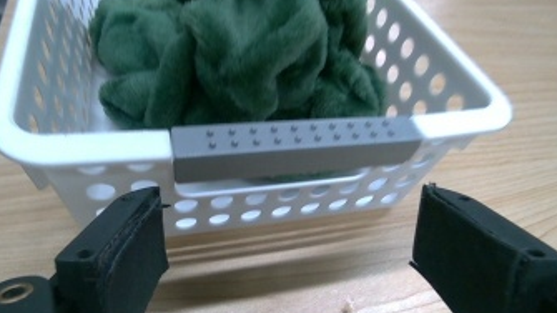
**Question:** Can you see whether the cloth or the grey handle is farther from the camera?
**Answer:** cloth

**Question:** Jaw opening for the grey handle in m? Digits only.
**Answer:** 0.017

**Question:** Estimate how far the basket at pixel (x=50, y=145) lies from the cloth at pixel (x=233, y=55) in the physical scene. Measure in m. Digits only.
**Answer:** 0.070

